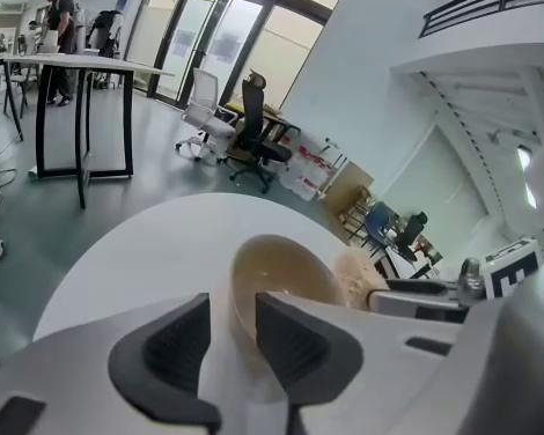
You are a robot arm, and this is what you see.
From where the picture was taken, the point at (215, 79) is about 1.53 metres away.
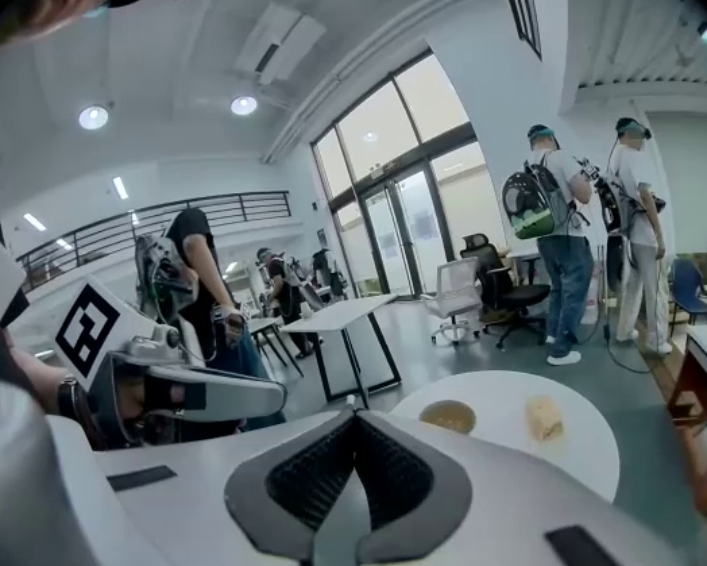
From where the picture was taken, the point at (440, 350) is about 1.88 metres away.
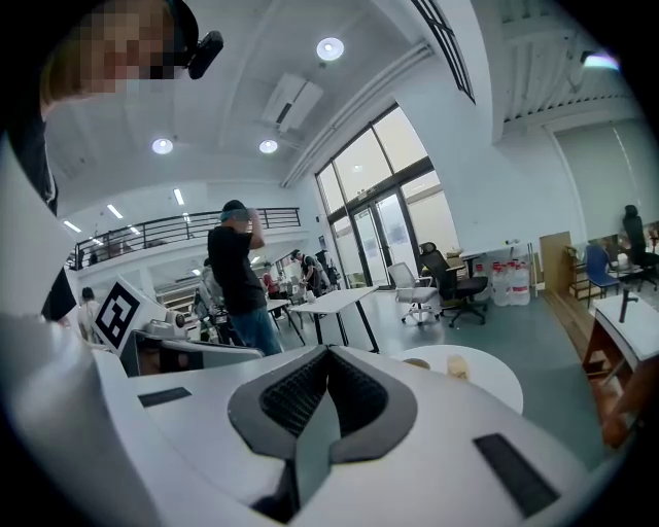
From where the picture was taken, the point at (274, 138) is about 3.72 metres away.
